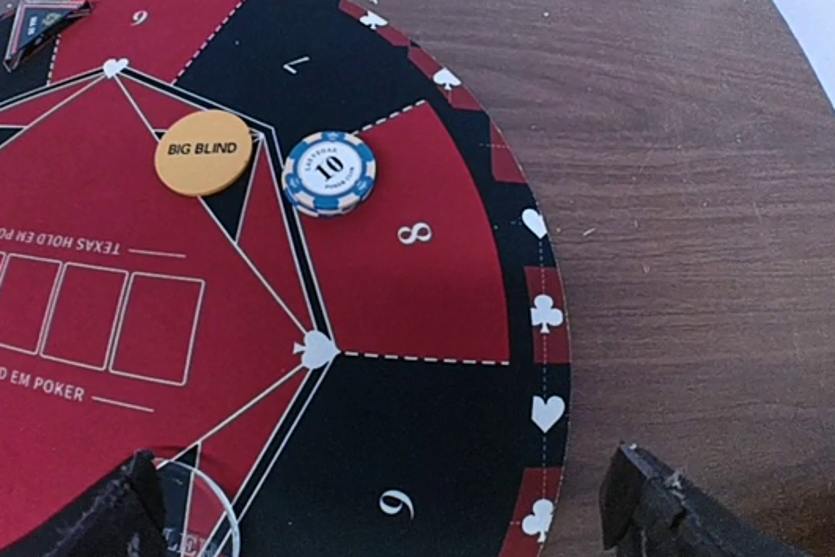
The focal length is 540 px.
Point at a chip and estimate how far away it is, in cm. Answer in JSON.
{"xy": [329, 173], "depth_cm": 23.1}
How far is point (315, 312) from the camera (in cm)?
21.1
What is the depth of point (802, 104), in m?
0.279
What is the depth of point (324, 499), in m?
0.174
